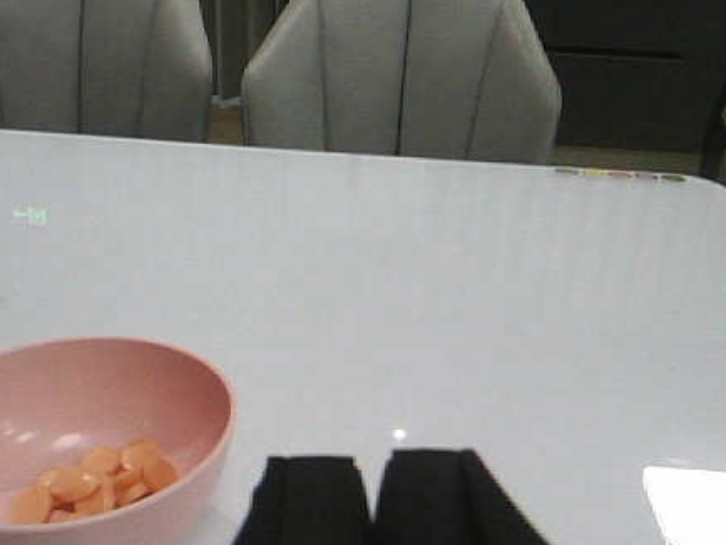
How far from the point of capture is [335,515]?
0.096 metres

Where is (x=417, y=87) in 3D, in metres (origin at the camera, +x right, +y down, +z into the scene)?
(0.085, -0.289, 1.300)

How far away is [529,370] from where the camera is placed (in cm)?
50.9

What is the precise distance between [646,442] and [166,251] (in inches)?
14.90

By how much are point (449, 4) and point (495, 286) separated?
0.794 metres

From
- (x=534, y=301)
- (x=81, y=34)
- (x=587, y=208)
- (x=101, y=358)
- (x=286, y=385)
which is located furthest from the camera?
(x=81, y=34)

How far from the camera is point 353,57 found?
128.6cm

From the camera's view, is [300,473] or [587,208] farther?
[587,208]

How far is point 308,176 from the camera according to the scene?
0.829m

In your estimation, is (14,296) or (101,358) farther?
(14,296)

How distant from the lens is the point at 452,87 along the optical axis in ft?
4.195

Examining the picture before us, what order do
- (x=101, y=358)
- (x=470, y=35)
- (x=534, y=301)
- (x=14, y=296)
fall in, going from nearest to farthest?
(x=101, y=358)
(x=14, y=296)
(x=534, y=301)
(x=470, y=35)

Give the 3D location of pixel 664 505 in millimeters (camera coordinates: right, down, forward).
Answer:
(146, 113, 399)

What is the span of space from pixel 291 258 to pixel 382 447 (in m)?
0.248

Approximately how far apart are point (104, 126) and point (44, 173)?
1.988ft

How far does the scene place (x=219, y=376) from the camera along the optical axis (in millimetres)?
370

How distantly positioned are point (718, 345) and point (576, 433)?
0.542 ft

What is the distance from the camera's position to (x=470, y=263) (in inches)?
25.78

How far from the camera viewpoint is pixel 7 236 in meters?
0.647

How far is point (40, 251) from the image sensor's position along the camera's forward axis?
62.8 cm

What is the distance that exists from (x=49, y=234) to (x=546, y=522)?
1.495ft

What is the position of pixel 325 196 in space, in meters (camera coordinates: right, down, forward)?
(-0.036, -0.072, 0.780)
